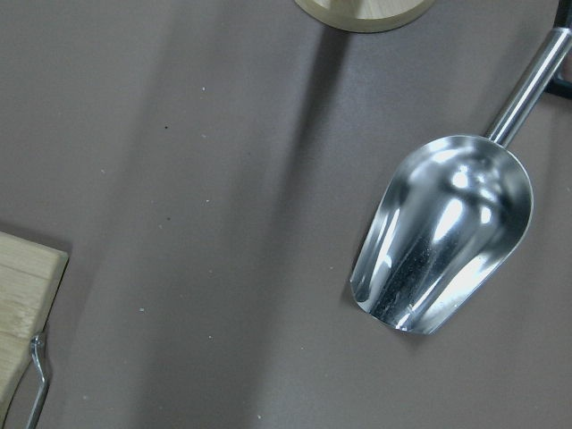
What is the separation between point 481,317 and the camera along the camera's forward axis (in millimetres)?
315

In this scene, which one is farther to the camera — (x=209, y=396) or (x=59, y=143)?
(x=59, y=143)

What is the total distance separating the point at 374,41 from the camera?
340 mm

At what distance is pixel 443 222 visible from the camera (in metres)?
0.295

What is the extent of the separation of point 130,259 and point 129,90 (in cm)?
13.6

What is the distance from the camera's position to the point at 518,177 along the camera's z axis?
284mm

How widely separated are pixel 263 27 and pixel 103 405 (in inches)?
12.57

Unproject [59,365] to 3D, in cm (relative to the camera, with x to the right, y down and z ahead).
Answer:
(-17.0, 11.4, 30.7)

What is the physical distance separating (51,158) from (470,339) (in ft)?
1.160

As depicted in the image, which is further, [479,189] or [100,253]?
[100,253]

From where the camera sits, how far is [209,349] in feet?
1.017

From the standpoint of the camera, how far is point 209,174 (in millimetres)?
326

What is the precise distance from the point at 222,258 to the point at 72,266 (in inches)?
4.49

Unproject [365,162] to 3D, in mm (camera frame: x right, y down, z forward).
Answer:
(63, -40, 328)

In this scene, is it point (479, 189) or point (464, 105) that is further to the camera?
point (464, 105)

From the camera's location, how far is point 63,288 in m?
0.314

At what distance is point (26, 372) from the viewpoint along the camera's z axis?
0.990 feet

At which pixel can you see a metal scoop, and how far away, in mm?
(442, 232), 295 mm
